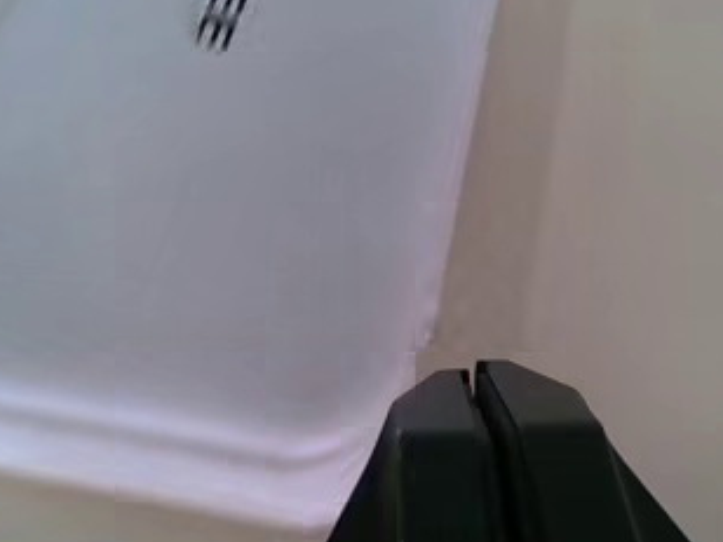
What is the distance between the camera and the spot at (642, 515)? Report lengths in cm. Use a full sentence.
The distance from the camera to the spot at (642, 515) is 6.6 centimetres.
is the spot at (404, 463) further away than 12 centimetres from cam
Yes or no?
no
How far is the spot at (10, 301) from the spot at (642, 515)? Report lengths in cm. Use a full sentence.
The estimated distance from the spot at (642, 515) to the spot at (10, 301) is 7.9 centimetres.
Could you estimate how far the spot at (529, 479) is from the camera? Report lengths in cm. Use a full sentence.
The range from the camera to the spot at (529, 479) is 6.7 centimetres.
